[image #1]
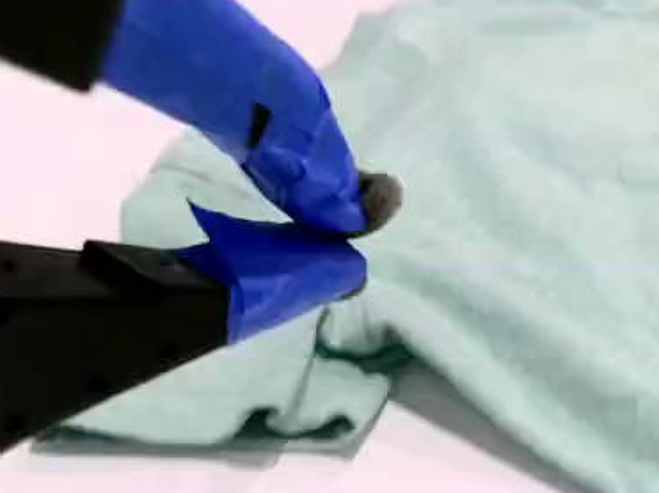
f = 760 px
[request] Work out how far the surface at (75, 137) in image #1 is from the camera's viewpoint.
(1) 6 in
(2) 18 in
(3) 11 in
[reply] (3) 11 in
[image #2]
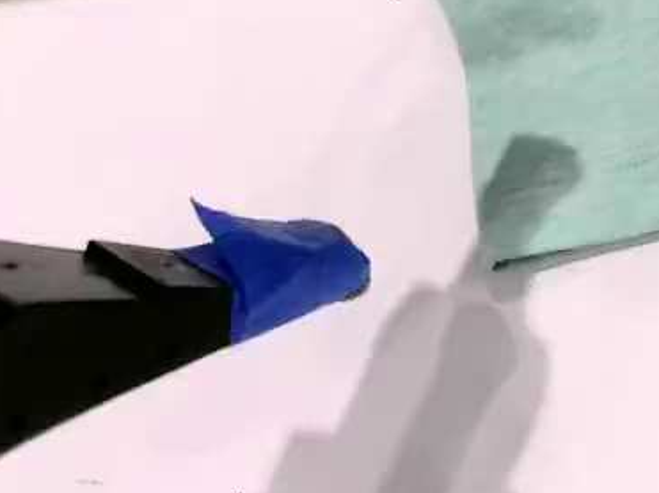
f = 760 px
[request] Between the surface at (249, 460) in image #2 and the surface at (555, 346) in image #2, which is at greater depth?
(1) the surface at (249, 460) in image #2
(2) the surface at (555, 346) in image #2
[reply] (1) the surface at (249, 460) in image #2
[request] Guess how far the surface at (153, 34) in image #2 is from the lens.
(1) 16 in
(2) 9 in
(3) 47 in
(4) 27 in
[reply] (2) 9 in
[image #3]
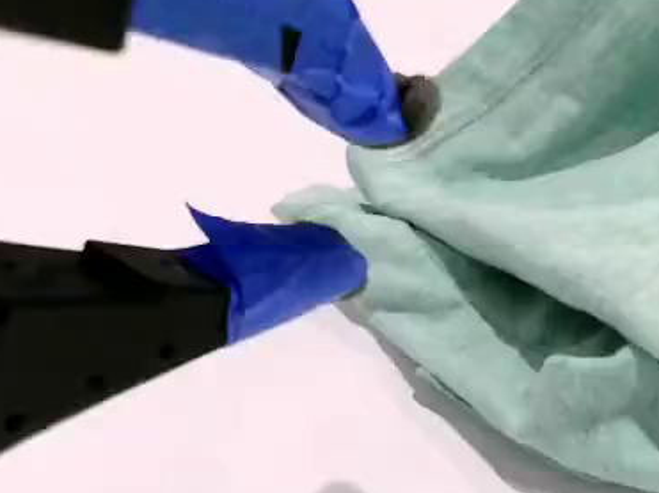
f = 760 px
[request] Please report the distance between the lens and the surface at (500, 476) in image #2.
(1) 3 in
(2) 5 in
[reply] (2) 5 in
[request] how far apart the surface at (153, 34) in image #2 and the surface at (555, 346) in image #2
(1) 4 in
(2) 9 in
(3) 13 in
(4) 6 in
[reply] (4) 6 in
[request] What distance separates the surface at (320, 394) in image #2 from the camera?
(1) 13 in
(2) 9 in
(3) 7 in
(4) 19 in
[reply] (3) 7 in
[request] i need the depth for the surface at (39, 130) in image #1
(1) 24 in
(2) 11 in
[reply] (2) 11 in
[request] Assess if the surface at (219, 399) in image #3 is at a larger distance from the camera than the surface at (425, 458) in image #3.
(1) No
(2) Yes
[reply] (2) Yes
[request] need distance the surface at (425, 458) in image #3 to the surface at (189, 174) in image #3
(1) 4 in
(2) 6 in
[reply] (2) 6 in
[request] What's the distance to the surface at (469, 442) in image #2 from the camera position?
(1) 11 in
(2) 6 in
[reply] (2) 6 in
